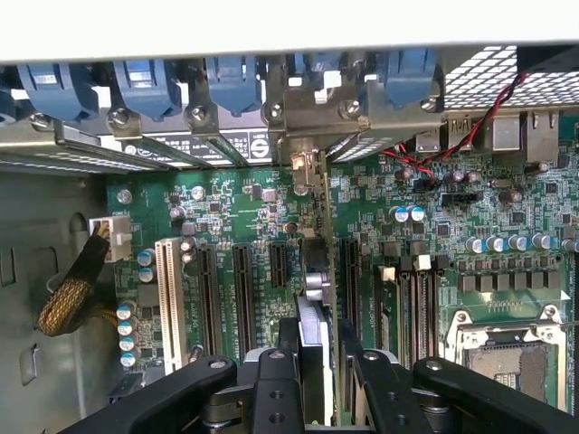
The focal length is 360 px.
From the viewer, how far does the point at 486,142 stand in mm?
183

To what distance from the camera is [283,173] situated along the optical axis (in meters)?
0.204

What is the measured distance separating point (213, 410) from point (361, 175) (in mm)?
149

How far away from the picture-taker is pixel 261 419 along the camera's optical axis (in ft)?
0.244

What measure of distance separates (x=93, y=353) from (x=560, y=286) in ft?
0.895

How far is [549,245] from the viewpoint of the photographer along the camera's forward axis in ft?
0.666

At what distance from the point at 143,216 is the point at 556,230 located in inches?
9.61

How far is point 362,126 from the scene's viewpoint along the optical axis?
9.6 centimetres

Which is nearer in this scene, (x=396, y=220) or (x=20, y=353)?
(x=20, y=353)

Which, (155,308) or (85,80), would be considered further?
(155,308)

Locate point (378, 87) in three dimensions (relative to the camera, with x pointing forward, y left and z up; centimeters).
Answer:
(9.1, -2.3, 3.5)

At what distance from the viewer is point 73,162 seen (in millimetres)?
134

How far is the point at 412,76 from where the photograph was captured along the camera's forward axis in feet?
0.264

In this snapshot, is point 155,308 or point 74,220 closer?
point 74,220

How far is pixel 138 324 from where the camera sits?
20.4 centimetres

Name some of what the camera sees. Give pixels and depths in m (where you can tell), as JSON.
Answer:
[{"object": "motherboard", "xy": [235, 198], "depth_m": 0.204}, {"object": "gpu", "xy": [314, 299]}]

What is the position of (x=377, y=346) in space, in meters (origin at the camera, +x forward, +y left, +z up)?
(0.211, -0.053, -0.075)

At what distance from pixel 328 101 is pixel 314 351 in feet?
0.267
